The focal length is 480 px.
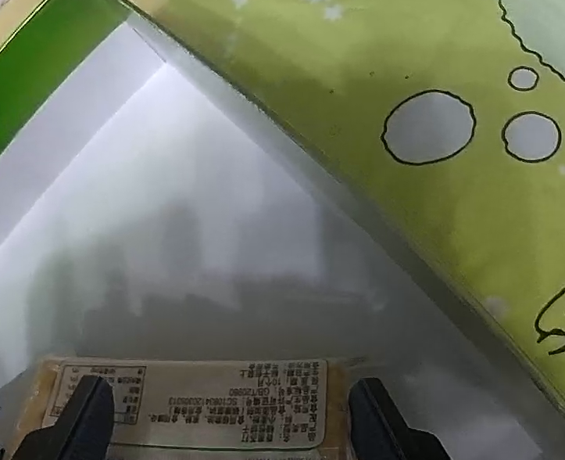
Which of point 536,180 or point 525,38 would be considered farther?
point 525,38

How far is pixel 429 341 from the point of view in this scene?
14.2cm

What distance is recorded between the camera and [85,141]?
21.6cm

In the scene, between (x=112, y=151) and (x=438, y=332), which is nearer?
(x=438, y=332)

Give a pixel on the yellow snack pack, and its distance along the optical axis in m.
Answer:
[228, 432], 0.111 m

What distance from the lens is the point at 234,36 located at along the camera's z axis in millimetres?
213

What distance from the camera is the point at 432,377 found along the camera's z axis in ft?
0.45

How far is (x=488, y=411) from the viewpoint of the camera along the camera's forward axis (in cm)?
12.9

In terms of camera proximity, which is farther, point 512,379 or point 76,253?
point 76,253

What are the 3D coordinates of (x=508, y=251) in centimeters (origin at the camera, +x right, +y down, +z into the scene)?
(7.6, 0.6, 14.9)

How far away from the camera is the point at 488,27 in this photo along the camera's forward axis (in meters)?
0.18

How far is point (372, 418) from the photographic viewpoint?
0.10 metres

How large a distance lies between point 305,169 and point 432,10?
0.10 metres

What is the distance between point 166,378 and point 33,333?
0.11m

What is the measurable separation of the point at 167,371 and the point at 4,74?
13.9 cm

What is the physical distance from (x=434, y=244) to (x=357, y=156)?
44 mm

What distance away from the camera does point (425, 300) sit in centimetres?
14.7

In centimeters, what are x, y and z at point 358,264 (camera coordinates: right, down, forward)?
(2.5, 1.1, 15.8)
